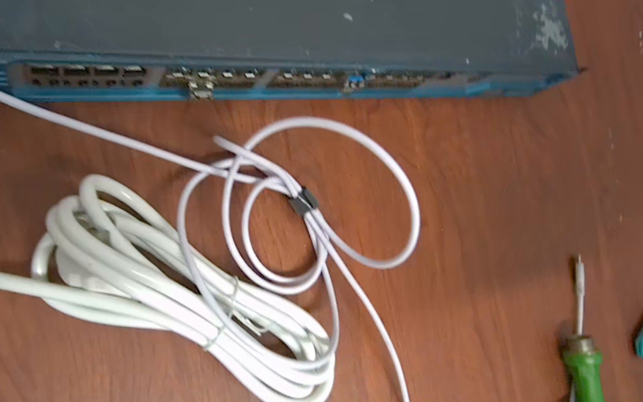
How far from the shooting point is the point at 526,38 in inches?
14.55

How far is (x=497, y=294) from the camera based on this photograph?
0.377 m

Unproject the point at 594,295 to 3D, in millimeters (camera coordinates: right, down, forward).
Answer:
(251, 84, 445)

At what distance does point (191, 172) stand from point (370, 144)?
0.372 ft

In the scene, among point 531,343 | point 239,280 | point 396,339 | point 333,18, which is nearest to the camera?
point 239,280

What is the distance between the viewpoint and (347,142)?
32.3cm

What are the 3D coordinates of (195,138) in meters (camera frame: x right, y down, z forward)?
(-0.078, -0.035, 0.267)

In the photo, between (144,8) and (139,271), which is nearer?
(139,271)

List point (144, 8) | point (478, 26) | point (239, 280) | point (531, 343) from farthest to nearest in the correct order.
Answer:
point (531, 343) > point (478, 26) > point (239, 280) > point (144, 8)

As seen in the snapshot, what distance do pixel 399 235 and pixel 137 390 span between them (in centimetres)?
20.2

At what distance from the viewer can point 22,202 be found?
212mm

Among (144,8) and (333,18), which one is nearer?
(144,8)

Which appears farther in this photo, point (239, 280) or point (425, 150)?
point (425, 150)

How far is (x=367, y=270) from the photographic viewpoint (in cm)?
31.5

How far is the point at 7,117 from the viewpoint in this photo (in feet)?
0.706

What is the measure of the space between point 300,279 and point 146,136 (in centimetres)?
12.3

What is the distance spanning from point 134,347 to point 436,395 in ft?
0.711

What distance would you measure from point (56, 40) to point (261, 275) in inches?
6.30

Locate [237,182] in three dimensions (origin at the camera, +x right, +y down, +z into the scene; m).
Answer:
(-0.054, -0.010, 0.276)

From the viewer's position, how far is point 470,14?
0.341 m

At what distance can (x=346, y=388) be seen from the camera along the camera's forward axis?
29.1cm

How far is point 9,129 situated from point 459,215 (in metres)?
0.312

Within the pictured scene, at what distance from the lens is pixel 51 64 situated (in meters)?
0.196
